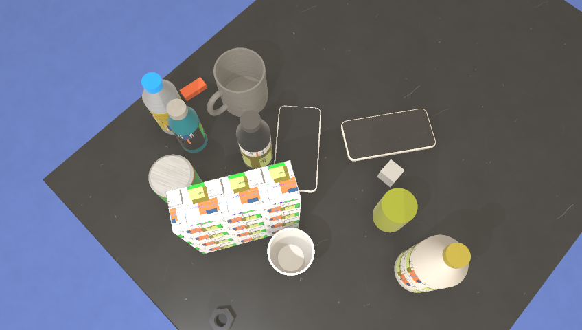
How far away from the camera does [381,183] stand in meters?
0.76

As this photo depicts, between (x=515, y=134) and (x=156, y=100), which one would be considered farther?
(x=515, y=134)

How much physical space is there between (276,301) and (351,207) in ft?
0.65

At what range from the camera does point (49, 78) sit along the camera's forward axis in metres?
1.78

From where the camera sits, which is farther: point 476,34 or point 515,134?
point 476,34

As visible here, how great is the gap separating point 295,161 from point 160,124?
24.1 cm

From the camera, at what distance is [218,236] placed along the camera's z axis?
629 millimetres

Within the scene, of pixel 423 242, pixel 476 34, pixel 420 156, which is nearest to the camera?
pixel 423 242

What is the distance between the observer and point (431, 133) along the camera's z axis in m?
0.78

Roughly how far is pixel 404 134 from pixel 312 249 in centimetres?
28.2

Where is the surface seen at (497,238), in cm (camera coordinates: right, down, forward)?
(34.5, 12.3, 73.1)

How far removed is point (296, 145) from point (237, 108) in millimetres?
121

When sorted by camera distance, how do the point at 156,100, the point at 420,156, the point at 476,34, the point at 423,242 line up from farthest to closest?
the point at 476,34 → the point at 420,156 → the point at 156,100 → the point at 423,242

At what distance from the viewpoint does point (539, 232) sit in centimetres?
73.5

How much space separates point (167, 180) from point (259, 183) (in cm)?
16.2

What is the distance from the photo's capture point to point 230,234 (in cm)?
63.4

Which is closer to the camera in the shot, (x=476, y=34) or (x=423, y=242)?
(x=423, y=242)

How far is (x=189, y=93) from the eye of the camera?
2.638ft

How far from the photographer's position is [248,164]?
2.463 feet

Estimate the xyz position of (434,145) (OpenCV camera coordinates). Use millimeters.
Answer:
(255, -35, 778)

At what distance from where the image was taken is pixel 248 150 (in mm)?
679

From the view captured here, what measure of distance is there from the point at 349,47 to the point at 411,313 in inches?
19.47

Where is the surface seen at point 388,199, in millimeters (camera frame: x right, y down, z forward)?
(149, 53, 672)
